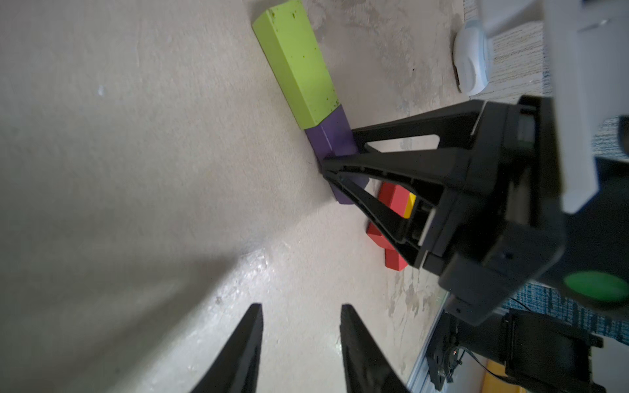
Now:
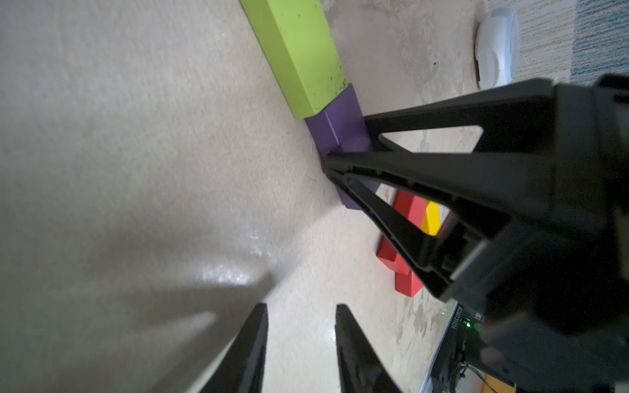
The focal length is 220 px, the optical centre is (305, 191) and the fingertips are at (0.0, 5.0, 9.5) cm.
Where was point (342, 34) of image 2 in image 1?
[329, 47]
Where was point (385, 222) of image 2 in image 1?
[371, 209]
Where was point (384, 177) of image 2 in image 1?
[367, 171]
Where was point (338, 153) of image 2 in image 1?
[331, 157]
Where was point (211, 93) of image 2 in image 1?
[231, 92]
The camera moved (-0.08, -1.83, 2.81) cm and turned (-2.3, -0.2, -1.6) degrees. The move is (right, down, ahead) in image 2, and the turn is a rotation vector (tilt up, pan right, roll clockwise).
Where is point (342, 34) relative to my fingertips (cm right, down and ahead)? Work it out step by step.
In image 1: (329, 47)
Lens distortion: small
With the camera's turn undone = (329, 47) rotated by (2.3, 0.2, 1.6) degrees = (335, 35)
Disparity in x = 335 - 342 = -7 px, too small to triangulate
Depth ≈ 13.1 cm
Right of the camera ≈ 2.2 cm
Down from the camera ≈ -8.7 cm
From the fingertips = (right, down, depth) - fingertips = (2.2, -8.7, 13.1) - (0.0, 5.0, 9.5) = (2.2, -13.7, 3.6) cm
Would the fingertips close on that exact spot? no
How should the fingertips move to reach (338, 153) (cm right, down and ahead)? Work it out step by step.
In image 1: (331, 157)
Lens distortion: small, but non-square pixels can throw off triangulation
Depth ≈ 11.2 cm
Right of the camera = (x - centre x) · depth / focal length = (338 - 305) · 11.2 / 220 = 1.7 cm
Down from the camera = (y - centre y) · depth / focal length = (153 - 191) · 11.2 / 220 = -1.9 cm
From the fingertips = (right, down, depth) - fingertips = (1.7, -1.9, 11.2) - (0.0, 5.0, 9.5) = (1.7, -6.9, 1.7) cm
Would the fingertips close on that exact spot? no
